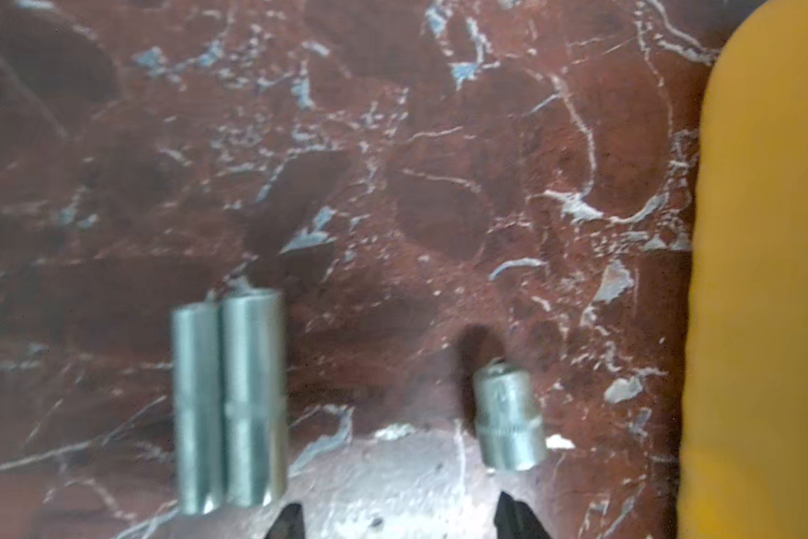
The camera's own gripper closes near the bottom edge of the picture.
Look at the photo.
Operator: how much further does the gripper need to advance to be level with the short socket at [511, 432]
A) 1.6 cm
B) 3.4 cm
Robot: B
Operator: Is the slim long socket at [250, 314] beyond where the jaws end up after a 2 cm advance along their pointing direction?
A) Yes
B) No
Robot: A
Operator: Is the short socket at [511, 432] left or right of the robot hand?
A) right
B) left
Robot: A
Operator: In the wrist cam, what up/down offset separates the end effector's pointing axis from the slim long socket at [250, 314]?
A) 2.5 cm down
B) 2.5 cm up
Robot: B
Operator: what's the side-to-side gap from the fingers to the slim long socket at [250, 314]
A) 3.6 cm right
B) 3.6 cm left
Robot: B
